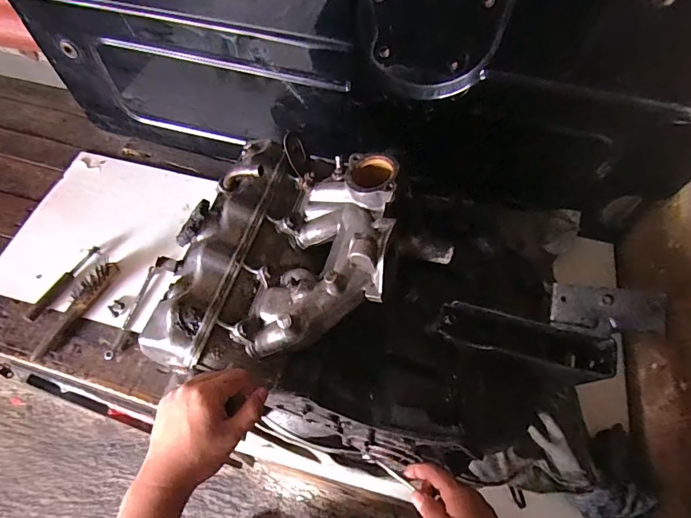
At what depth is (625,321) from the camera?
47.7 cm

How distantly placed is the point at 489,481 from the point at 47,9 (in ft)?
3.41

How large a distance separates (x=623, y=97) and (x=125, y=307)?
84.9 cm

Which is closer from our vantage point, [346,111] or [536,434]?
[536,434]

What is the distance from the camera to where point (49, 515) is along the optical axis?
1155 mm

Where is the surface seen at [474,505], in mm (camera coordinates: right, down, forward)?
(126, 242, 429)

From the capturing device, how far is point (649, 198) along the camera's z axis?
756mm

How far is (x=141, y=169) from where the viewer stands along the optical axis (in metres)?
0.93

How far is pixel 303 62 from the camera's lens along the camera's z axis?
0.82m

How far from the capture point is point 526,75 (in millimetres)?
616

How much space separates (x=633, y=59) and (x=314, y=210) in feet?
1.53

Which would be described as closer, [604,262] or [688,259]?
[688,259]

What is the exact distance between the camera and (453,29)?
23.73 inches

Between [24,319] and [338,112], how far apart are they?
658 mm

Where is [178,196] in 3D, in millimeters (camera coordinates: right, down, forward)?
(-349, -131, 885)

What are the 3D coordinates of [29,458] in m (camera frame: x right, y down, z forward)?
(-0.918, 0.580, 1.215)

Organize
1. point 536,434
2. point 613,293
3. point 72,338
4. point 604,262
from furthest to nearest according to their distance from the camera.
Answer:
point 604,262 > point 72,338 > point 536,434 > point 613,293

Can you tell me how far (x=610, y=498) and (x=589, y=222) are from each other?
470 mm

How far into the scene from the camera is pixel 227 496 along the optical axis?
1.20 m

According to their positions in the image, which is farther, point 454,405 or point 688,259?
point 688,259

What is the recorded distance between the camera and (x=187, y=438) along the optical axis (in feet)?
1.21

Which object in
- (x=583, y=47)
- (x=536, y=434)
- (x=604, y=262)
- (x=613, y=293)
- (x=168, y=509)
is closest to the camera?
(x=168, y=509)

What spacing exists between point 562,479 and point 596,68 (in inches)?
22.28
